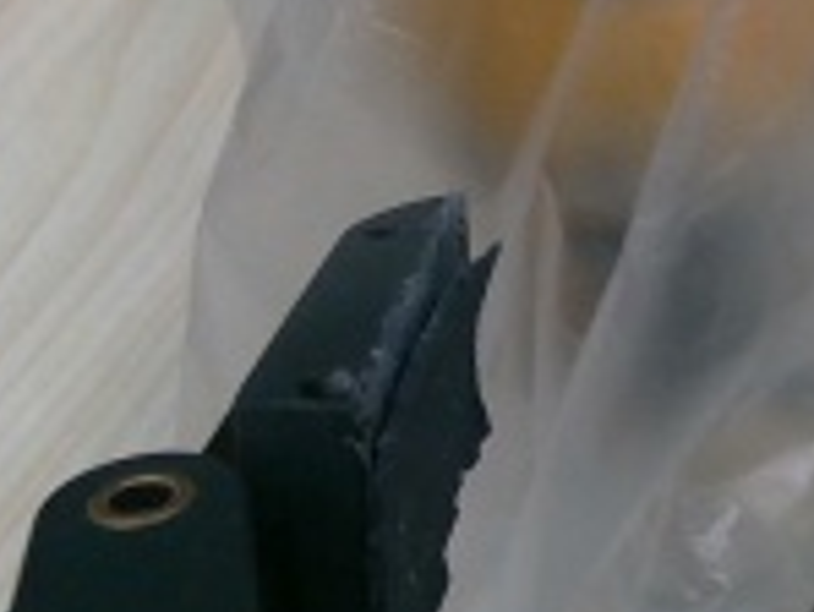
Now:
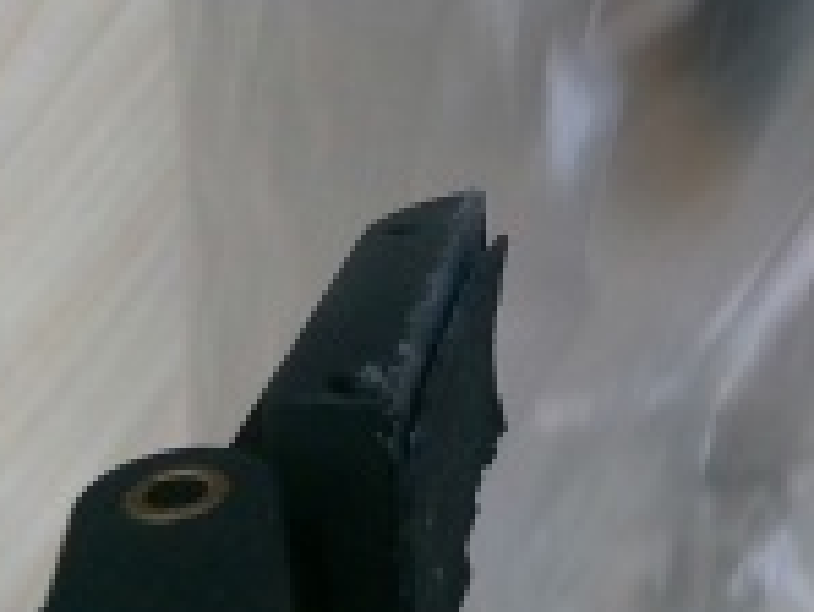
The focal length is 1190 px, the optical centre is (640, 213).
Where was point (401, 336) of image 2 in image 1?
on the gripper
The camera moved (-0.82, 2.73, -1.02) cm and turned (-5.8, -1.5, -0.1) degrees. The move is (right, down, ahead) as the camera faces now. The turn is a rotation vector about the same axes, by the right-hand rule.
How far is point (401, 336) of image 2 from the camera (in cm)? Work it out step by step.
Same point in image 1: it moves with the camera, so can't triangulate
Depth ≈ 8.0 cm
